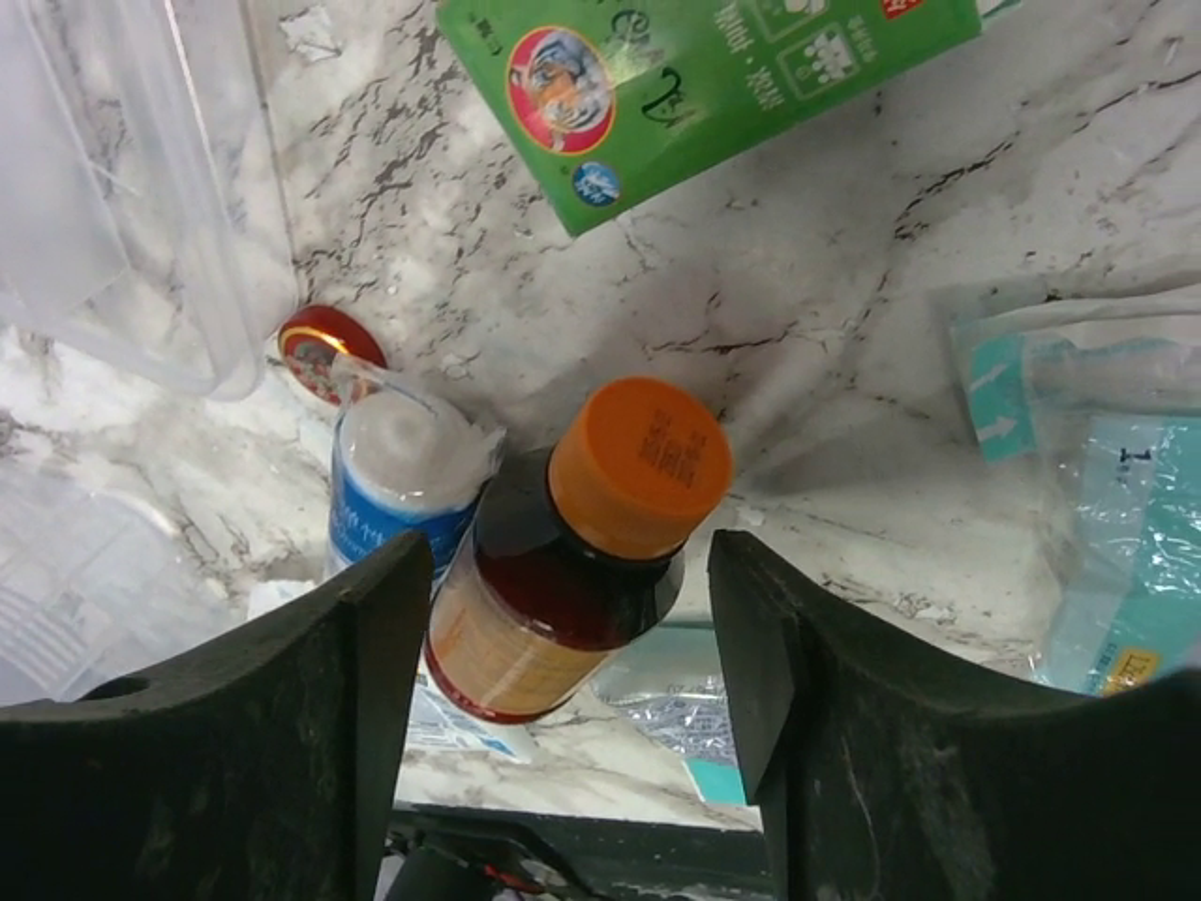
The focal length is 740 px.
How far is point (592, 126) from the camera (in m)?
0.092
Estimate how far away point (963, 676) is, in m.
0.075
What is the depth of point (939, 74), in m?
0.092
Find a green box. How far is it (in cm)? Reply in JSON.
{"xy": [620, 98], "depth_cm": 8.8}
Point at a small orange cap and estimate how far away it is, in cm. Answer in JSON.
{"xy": [644, 460], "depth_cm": 11.9}
